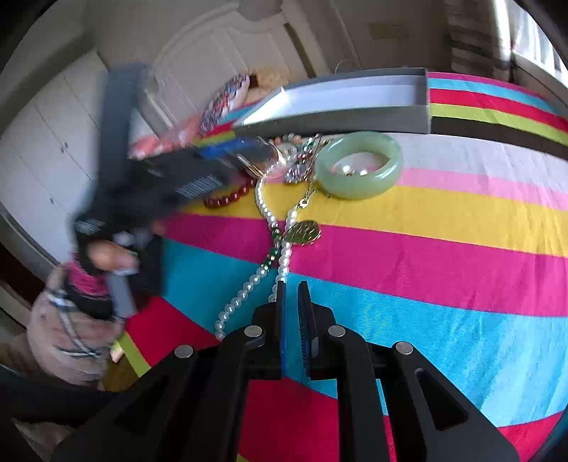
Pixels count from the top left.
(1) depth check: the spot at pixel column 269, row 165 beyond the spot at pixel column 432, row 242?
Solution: Yes
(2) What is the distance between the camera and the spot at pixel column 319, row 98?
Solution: In this image, the depth of the spot at pixel column 319, row 98 is roughly 33.5 cm.
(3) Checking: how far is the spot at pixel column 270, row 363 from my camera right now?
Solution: Looking through the camera, the spot at pixel column 270, row 363 is about 6.6 cm away.
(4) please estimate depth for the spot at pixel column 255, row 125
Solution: The spot at pixel column 255, row 125 is at a depth of 28.7 cm.
